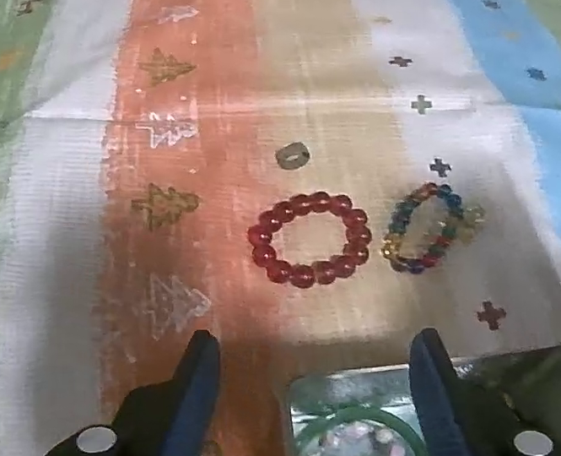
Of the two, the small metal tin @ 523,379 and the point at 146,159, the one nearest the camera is the small metal tin @ 523,379.
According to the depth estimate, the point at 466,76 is 16.1 inches from the camera.
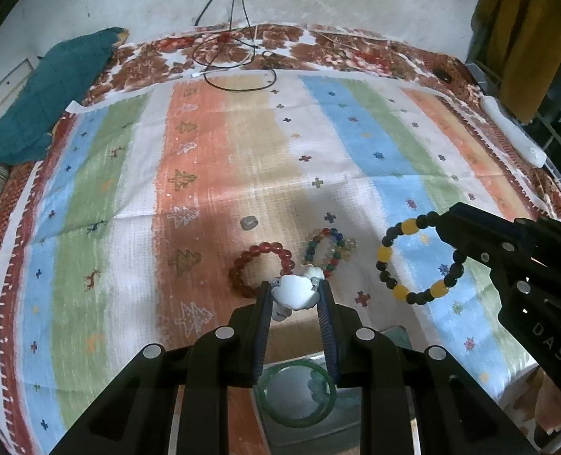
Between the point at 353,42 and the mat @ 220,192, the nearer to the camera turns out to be the mat @ 220,192.
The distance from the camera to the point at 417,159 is 15.8 inches.
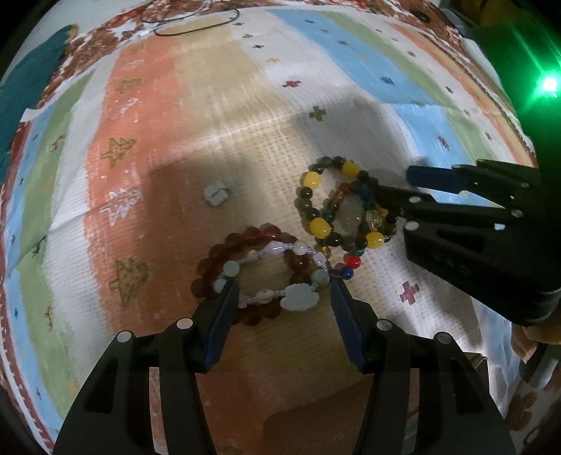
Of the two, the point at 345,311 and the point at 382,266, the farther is the point at 382,266.
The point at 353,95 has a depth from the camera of 7.4 inches.
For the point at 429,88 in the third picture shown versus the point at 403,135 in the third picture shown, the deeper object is the point at 429,88 in the third picture shown.
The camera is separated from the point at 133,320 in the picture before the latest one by 8.4 inches.
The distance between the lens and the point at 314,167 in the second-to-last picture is 13.9 inches.
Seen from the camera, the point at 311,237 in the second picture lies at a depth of 11.6 inches.
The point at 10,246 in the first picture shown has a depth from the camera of 11.1 inches.
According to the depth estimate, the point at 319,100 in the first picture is 14.7 inches from the camera.
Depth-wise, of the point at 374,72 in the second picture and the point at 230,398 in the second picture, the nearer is the point at 230,398 in the second picture.
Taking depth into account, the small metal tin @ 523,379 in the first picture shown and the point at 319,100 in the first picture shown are 9.6 inches apart.
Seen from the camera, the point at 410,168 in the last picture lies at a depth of 6.0 inches.
